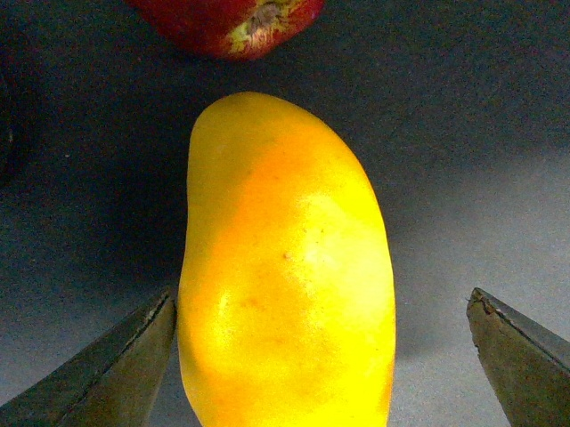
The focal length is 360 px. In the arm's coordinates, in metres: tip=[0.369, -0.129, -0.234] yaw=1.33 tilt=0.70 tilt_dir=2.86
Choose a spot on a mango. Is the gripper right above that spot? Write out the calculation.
Mango: pixel (288, 306)
Spot straight below the gripper: (313, 297)
Error right in the image ≈ -0.008 m
Error up in the image ≈ -0.001 m
Image right, in the arm's axes = (cos(yaw), sin(yaw)) = (cos(1.33), sin(1.33)) = (0.238, 0.971)
Image up, in the arm's axes = (-sin(yaw), cos(yaw)) = (-0.971, 0.238)
Move = error right × image right + error up × image up = -0.008 × (0.238, 0.971) + (-0.001) × (-0.971, 0.238) = (-0.001, -0.008) m
Goal = tip + move = (0.369, -0.129) + (-0.001, -0.008) = (0.368, -0.137) m
Distance to move = √((-0.001)² + (-0.008)²) = 0.008 m
Lined up (within 0.02 m)? 0.008 < 0.02, so yes
